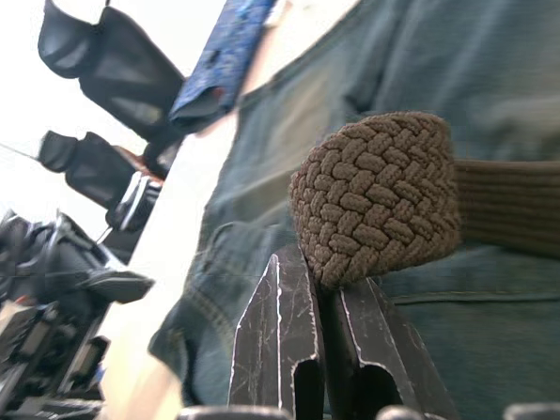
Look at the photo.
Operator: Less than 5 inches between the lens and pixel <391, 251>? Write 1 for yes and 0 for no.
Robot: 1
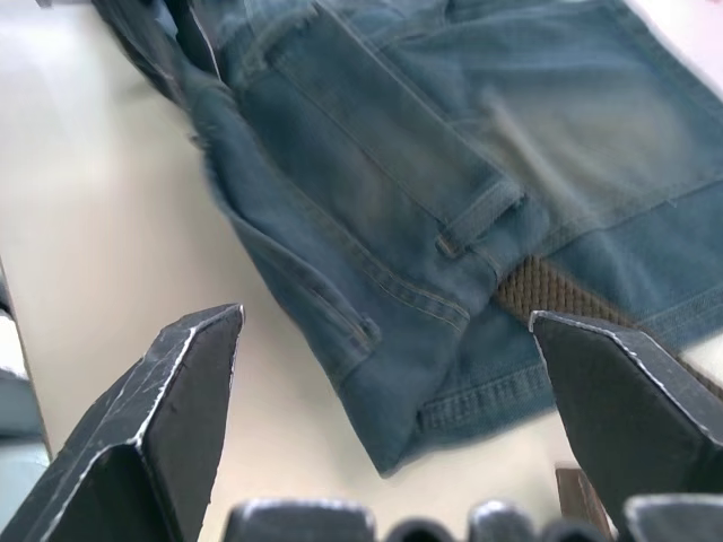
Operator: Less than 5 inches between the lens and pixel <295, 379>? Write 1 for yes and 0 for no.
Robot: 0
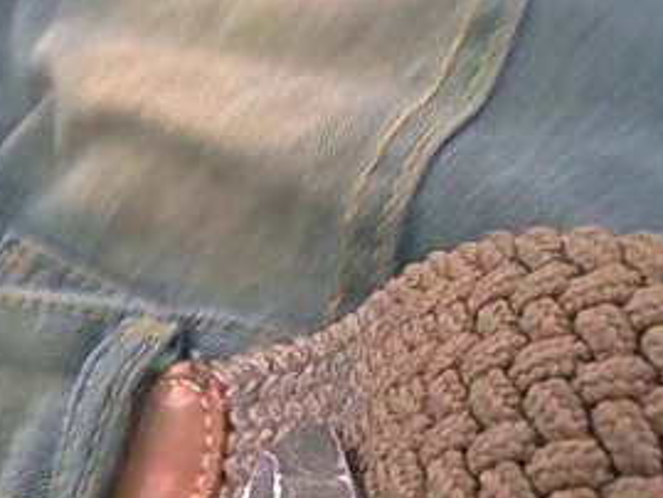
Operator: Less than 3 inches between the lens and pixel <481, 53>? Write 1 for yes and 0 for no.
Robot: 0
